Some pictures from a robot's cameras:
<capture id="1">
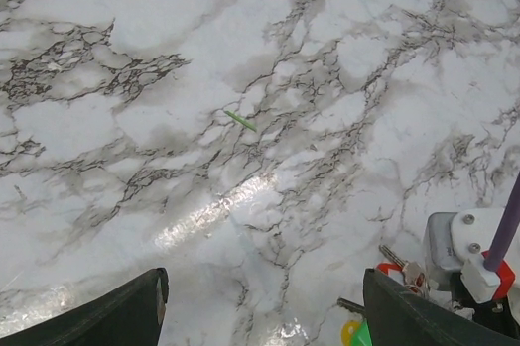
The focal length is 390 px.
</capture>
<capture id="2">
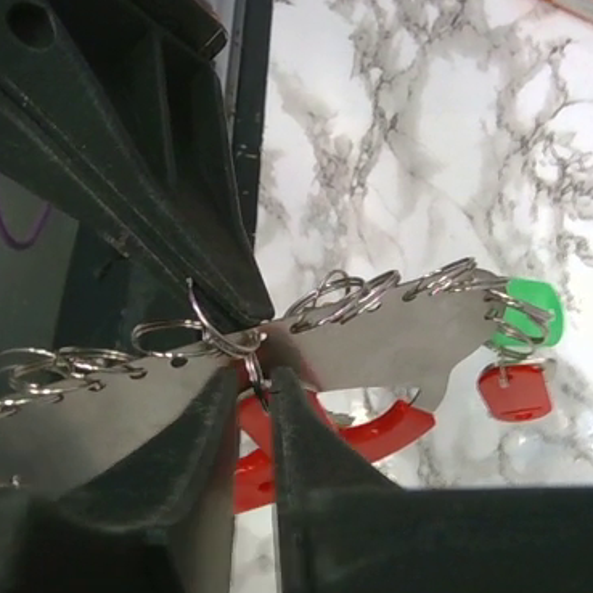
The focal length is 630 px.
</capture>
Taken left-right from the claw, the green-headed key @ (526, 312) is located 2.9 inches to the right.
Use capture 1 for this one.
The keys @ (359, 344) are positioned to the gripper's right.
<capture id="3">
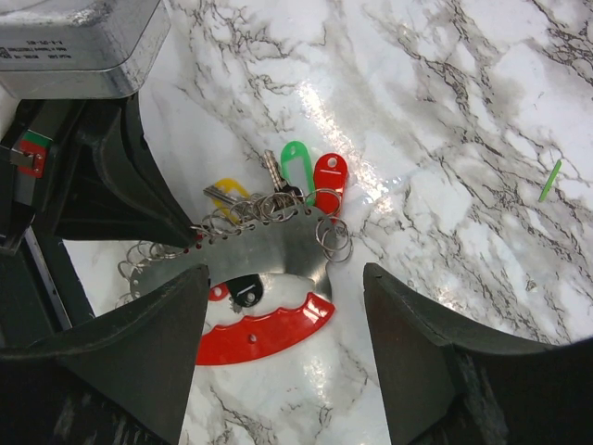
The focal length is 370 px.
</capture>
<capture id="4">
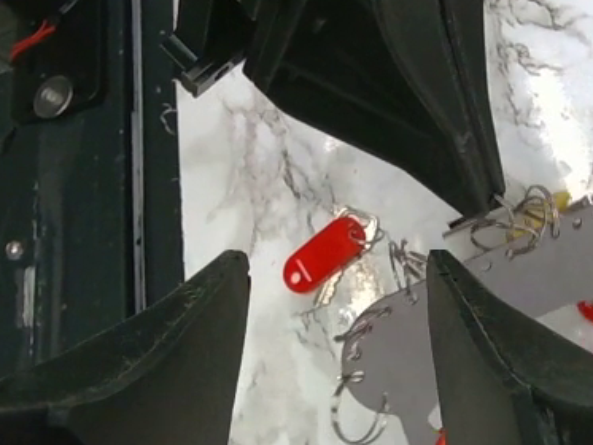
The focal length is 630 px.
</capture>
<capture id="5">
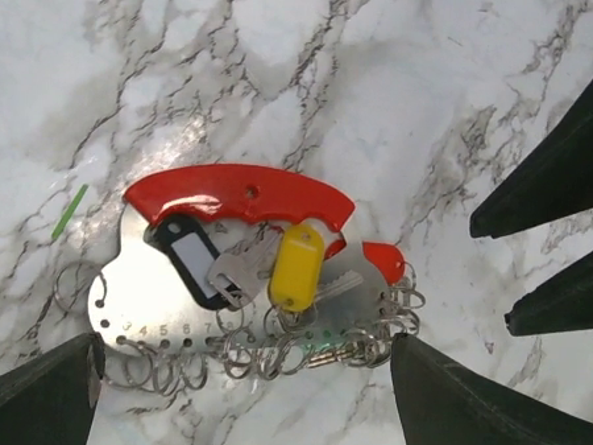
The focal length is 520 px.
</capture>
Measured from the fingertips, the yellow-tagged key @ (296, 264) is 4.2 inches away.
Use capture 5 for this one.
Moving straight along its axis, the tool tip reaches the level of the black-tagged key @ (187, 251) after 3.1 inches.
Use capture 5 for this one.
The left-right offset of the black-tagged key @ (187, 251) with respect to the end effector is 1.2 inches to the left.
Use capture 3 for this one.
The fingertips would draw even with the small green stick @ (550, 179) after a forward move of 3.2 inches.
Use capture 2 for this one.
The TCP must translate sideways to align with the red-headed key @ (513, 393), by 3.1 inches to the right.
